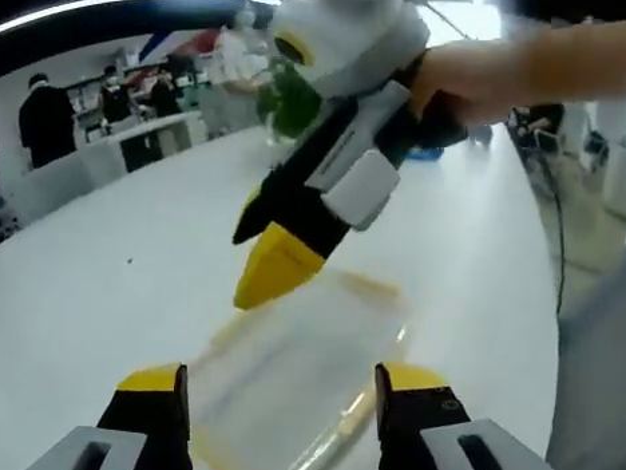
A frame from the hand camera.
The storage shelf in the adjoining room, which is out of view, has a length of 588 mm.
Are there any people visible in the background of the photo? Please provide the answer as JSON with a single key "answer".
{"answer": "yes"}
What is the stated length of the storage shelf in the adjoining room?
The stated length of the storage shelf is 588 mm.
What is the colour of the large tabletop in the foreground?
The large tabletop is white.
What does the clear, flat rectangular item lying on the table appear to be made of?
It appears to be made of transparent plastic.
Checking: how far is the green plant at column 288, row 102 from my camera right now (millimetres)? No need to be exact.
Along the camera's viewing axis, the green plant at column 288, row 102 is 648 mm out.
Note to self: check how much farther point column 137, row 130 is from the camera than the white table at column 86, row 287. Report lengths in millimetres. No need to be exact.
The range offset of point column 137, row 130 beyond the white table at column 86, row 287 is 1989 mm.
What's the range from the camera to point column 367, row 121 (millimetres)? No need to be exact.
The z-distance from the camera to point column 367, row 121 is 127 mm.
